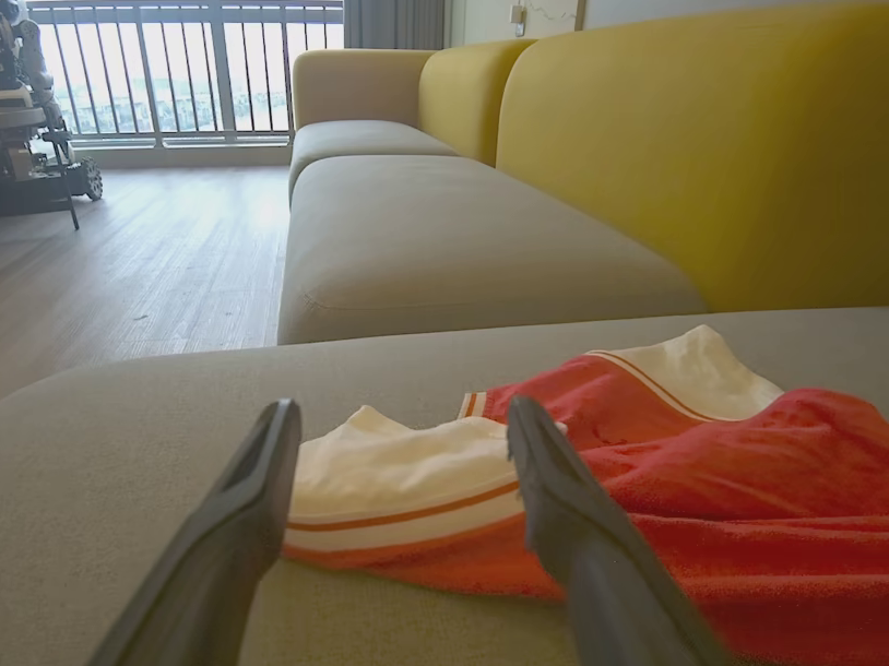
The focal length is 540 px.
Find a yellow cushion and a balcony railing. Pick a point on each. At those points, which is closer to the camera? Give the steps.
Yellow cushion: pixel (775, 135), depth ~ 64.5 cm
Balcony railing: pixel (168, 68), depth ~ 359.4 cm
Comparison: 64.5 < 359.4
Closer: yellow cushion
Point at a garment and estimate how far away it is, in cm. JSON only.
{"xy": [887, 567], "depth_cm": 19.8}
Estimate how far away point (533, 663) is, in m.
0.207
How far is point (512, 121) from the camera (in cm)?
150.4
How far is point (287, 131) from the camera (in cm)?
386.0
